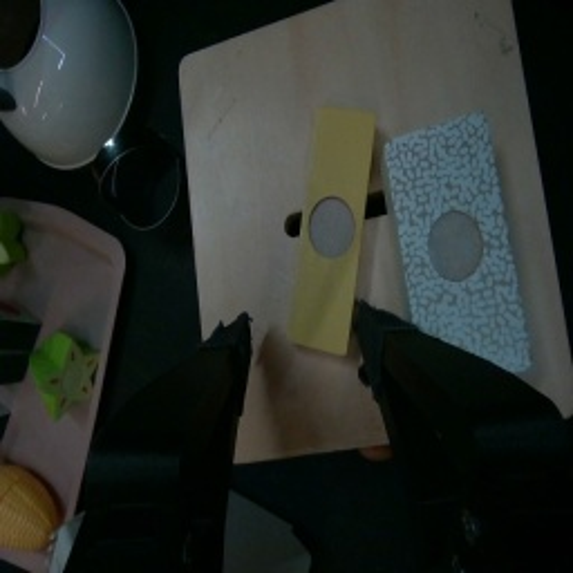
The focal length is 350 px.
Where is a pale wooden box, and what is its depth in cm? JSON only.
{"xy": [242, 224], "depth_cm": 16.2}
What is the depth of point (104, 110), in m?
0.282
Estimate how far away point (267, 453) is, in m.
0.154
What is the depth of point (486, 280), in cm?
12.1
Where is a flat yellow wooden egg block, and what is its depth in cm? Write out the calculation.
Position in the image: (330, 231)
Edges: (303, 226), (361, 234)
Size in the image = √((361 − 303)² + (234 − 226)²) = 59 px
Real size ≈ 2.4 cm
Distance = focal length × real size / size in the image = 350 × 2.4 / 59 = 14.2 cm
